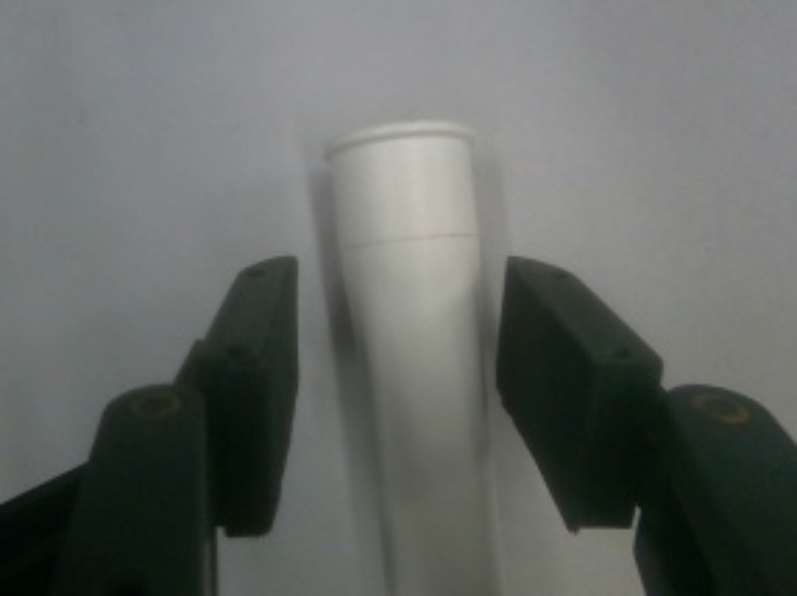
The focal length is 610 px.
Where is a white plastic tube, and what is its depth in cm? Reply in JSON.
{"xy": [399, 165], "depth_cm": 9.8}
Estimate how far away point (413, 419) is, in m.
0.097
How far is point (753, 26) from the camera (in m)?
0.121
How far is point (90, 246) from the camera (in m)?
0.122
